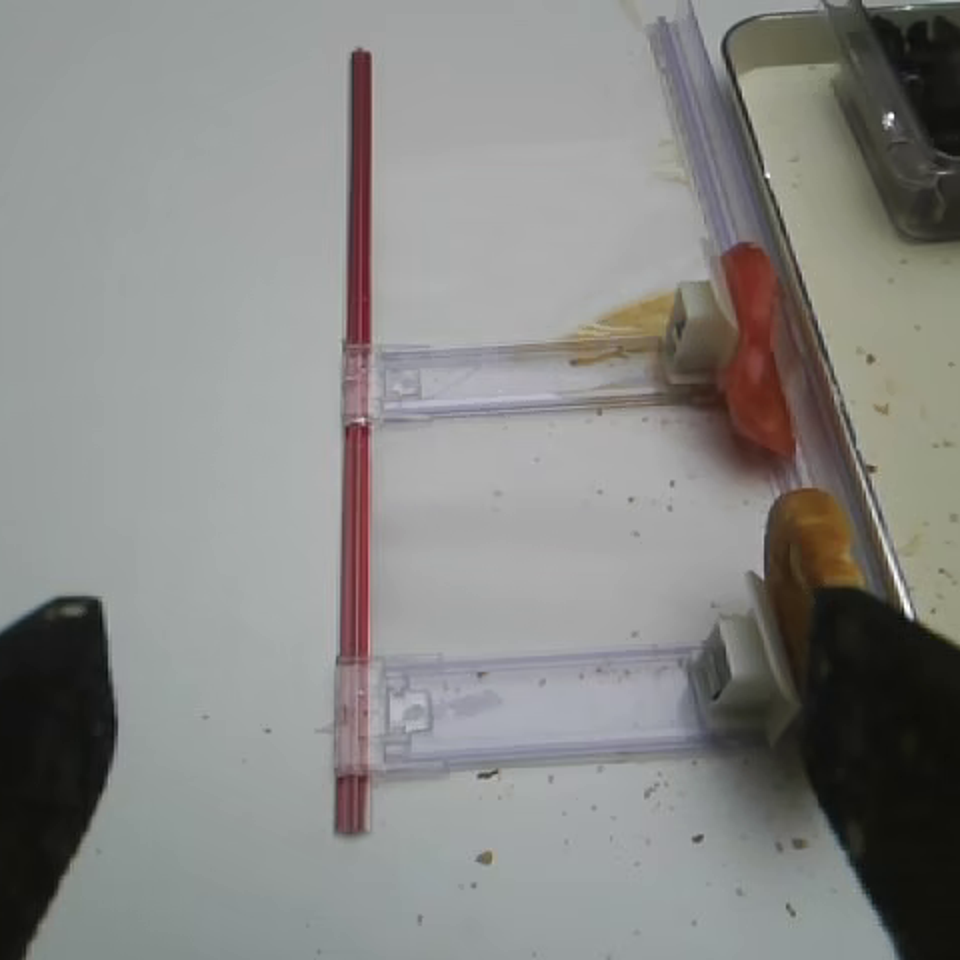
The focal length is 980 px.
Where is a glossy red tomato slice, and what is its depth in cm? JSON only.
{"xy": [755, 391], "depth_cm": 35.0}
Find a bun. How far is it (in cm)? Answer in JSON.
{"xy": [807, 525], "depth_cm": 27.0}
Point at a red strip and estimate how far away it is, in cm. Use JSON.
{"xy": [355, 585], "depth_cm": 36.0}
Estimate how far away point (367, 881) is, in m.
0.305
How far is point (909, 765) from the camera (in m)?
0.096
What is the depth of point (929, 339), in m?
0.409
